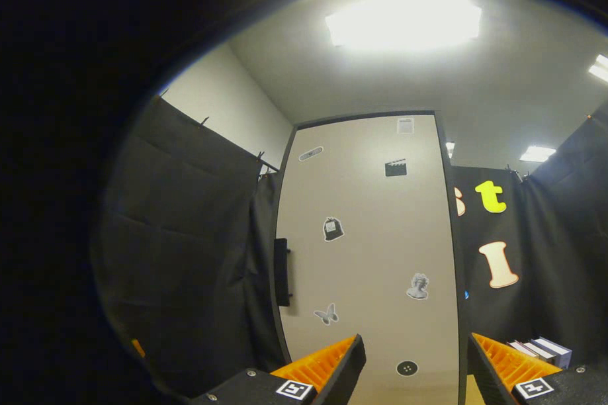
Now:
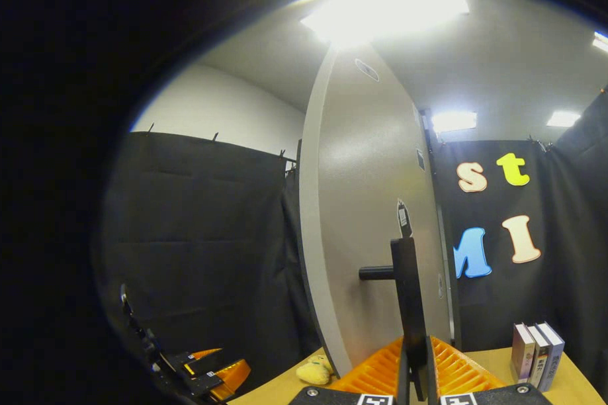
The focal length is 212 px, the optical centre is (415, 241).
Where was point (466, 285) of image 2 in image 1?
hidden
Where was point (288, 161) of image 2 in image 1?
[264, 164]
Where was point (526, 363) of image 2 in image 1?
hidden
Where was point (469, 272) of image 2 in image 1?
hidden
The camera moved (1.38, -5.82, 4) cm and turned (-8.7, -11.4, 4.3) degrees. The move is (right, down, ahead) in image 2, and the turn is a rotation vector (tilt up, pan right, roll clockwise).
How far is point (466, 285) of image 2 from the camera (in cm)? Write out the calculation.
Match in image 1: hidden, so can't triangulate
Depth ≈ 109.0 cm
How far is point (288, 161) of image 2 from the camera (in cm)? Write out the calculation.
Match in image 1: (264, 164)
Lens distortion: too large to triangulate
Depth ≈ 114.6 cm
